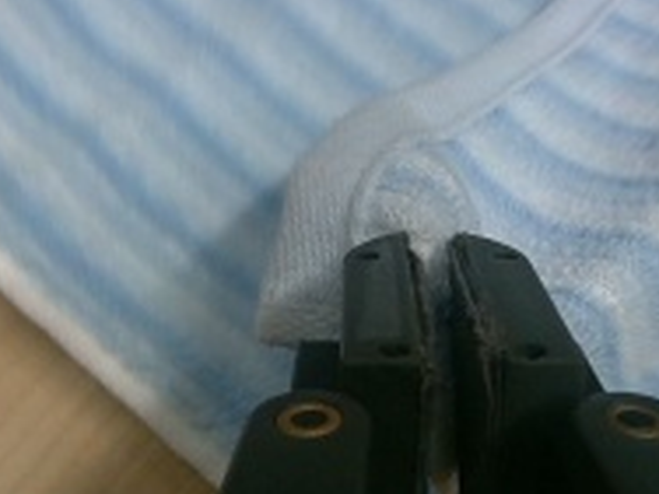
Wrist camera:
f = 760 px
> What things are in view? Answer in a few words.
Striped cloth, gripper jaws, wooden surface
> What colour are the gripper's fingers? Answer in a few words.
Black or very dark
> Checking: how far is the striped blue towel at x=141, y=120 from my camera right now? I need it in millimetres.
174
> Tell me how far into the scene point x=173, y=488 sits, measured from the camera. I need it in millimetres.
141
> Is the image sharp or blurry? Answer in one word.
Blurry
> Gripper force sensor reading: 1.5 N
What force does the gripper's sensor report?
The gripper's force sensor reports 1.5 N.
